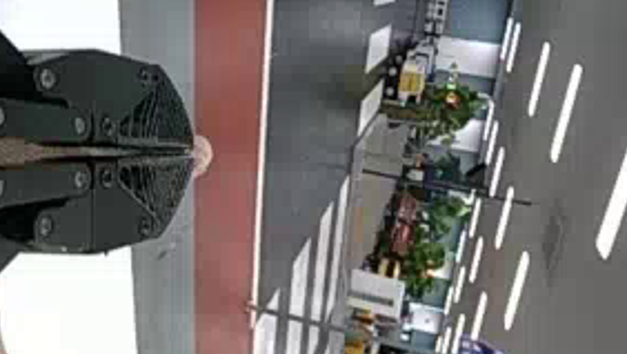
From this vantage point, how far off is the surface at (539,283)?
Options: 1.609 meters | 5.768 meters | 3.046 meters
5.768 meters
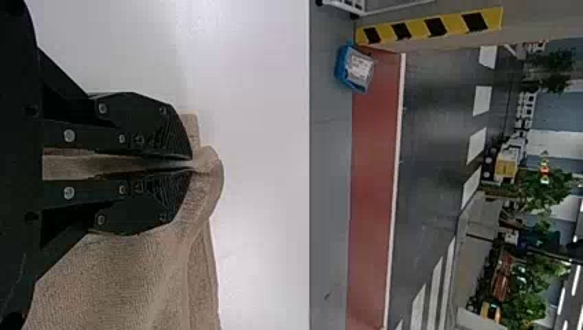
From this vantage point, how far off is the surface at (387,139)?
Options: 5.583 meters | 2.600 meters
2.600 meters
